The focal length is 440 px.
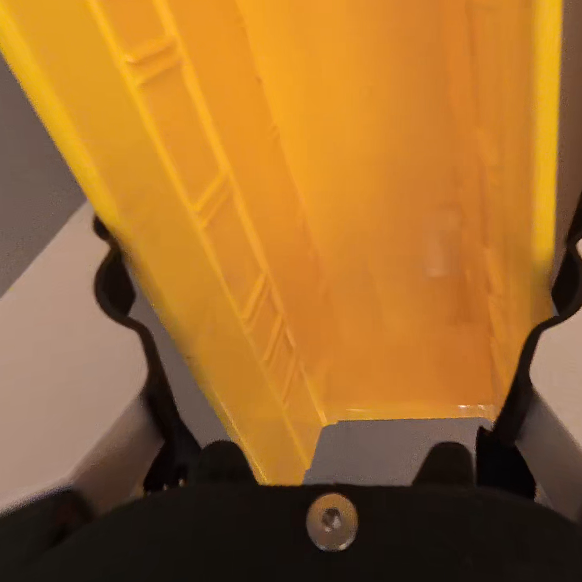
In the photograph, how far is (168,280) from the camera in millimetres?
133

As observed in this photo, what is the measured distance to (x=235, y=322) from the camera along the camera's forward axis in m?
0.165

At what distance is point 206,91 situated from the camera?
0.144m

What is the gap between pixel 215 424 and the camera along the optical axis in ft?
1.542

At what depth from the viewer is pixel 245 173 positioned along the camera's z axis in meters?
0.168

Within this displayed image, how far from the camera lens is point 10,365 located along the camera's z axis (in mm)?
83

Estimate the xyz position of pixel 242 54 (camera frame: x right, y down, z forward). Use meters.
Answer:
(-0.019, -0.095, 0.166)

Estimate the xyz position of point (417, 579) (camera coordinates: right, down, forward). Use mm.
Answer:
(14, 29, 50)

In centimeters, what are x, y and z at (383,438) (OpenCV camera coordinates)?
(9.0, 13.2, 43.5)

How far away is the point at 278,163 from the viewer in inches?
7.61

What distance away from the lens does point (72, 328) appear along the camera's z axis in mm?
88

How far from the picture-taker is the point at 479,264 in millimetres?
177
